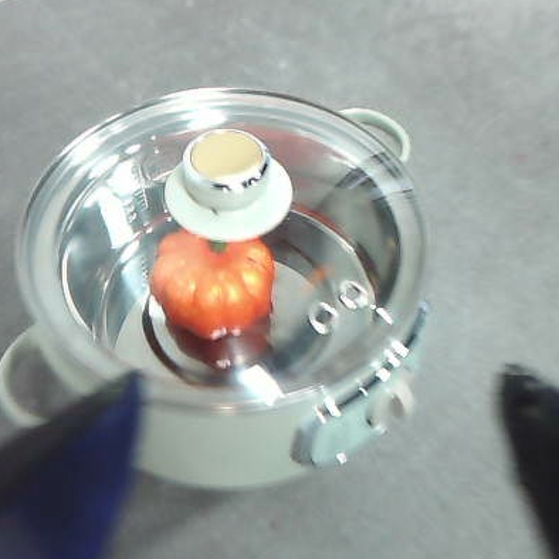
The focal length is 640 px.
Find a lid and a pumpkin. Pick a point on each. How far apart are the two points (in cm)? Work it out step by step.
Lid: pixel (281, 342), depth ≈ 47.5 cm
Pumpkin: pixel (213, 285), depth ≈ 40.0 cm
Difference in the image plane ≈ 5.9 cm
Depth difference = 47.5 - 40.0 = 7.5 cm
Straight-line distance = sqrt(difference in the image plane^2 + depth difference^2) = sqrt(5.9^2 + 7.5^2) = 9.5 cm
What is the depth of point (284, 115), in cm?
45.3
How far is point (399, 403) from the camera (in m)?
0.372
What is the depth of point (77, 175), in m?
0.406
